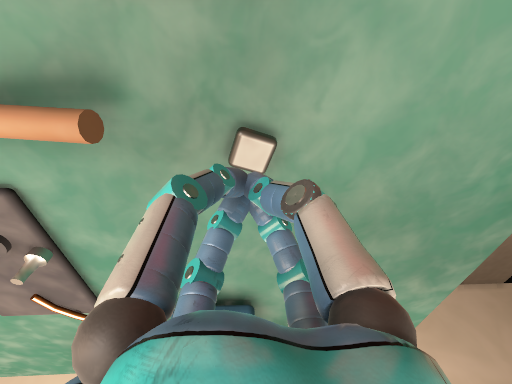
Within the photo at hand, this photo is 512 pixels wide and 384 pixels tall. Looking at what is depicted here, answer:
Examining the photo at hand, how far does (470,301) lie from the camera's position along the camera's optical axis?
168.8cm

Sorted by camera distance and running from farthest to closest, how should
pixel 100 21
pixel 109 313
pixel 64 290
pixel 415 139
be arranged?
1. pixel 64 290
2. pixel 415 139
3. pixel 100 21
4. pixel 109 313

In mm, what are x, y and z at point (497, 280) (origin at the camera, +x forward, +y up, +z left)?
(1786, -702, -1915)

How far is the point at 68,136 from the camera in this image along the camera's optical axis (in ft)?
0.423

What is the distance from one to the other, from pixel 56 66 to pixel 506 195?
0.416 metres

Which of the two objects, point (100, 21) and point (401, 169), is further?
point (401, 169)

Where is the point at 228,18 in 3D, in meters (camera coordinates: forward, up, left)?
(0.139, 0.107, 0.017)

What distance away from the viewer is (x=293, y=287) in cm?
9.9

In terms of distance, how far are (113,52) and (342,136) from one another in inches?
6.94

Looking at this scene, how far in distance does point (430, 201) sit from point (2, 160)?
15.79 inches

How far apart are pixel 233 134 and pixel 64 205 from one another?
0.597 ft

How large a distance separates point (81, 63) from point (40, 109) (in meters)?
0.044

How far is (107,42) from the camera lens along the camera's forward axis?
0.143m

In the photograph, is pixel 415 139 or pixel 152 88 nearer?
pixel 152 88

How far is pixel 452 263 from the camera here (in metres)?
0.310

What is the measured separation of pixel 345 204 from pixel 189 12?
206 millimetres

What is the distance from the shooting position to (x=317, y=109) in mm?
175

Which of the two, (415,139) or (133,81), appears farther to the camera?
(415,139)

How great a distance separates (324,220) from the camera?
0.207ft

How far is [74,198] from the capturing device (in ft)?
0.705

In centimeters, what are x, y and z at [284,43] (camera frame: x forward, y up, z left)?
(14.8, 9.7, -1.9)

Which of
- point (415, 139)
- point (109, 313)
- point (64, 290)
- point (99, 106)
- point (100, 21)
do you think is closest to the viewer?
point (109, 313)

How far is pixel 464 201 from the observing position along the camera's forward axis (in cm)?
24.0
